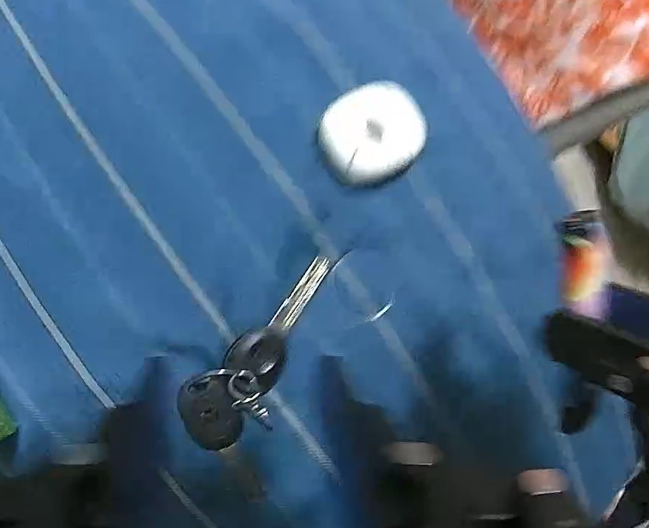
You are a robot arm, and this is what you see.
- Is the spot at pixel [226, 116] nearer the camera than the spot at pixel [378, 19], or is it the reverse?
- The spot at pixel [226, 116].
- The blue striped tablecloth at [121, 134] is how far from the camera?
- 7.7 inches.
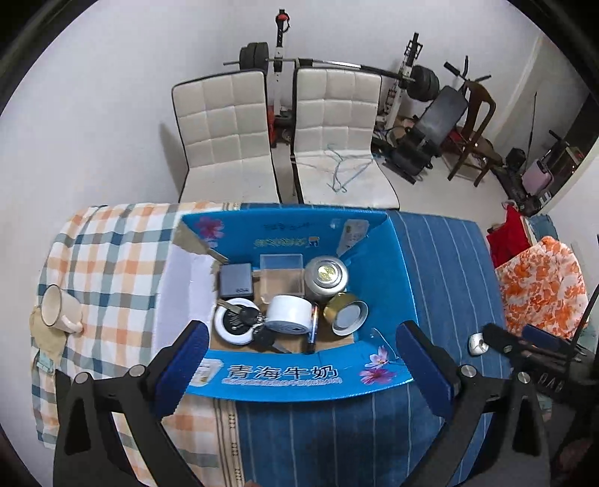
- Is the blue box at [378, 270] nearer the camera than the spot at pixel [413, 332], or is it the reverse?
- The spot at pixel [413, 332].
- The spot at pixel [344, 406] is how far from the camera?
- 11.8 inches.
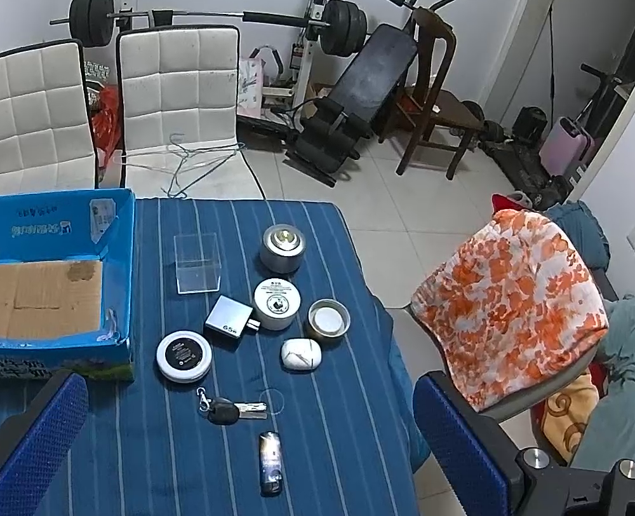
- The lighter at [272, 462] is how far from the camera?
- 16.9 inches.
